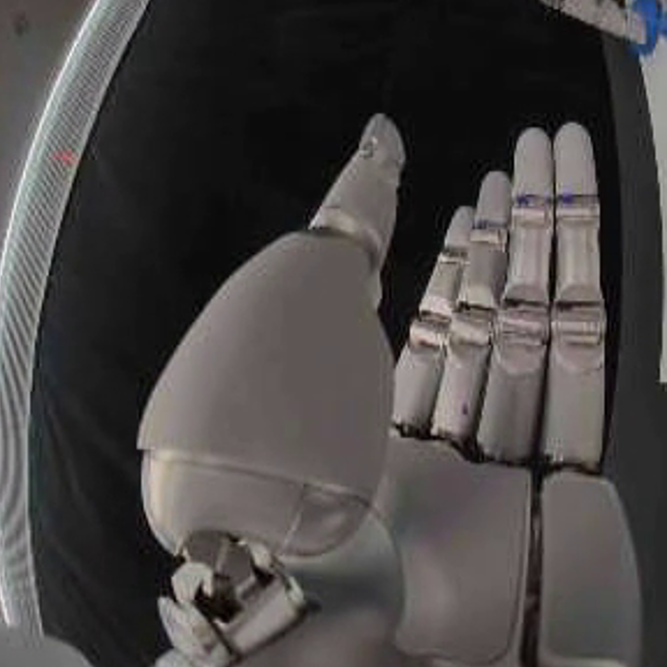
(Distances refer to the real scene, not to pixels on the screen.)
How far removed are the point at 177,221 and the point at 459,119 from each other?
0.760 m

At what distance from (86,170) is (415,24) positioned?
120.8 centimetres

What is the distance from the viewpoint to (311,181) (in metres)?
0.717

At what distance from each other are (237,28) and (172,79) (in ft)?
0.875

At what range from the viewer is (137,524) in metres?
0.745

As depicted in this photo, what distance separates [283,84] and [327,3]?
0.283 meters

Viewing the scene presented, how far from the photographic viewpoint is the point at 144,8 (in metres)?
0.967

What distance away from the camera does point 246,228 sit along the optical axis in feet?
2.437

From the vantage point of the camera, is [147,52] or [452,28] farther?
[147,52]

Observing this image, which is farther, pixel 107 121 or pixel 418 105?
pixel 107 121

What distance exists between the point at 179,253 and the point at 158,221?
0.414 ft

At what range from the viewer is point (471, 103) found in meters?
0.609

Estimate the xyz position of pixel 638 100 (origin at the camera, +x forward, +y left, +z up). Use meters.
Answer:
(0.201, -0.332, 0.186)

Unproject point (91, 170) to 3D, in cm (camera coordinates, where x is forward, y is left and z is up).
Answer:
(91.4, 90.8, 42.5)

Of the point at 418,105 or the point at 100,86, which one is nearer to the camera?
the point at 418,105

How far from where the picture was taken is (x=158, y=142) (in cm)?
84.7

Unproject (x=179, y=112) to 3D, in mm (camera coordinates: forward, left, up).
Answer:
(842, 507, 535)

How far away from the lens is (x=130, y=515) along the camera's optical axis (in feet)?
2.476

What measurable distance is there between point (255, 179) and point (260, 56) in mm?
355

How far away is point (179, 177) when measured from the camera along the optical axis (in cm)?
80.9

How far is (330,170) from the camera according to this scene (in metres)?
0.702
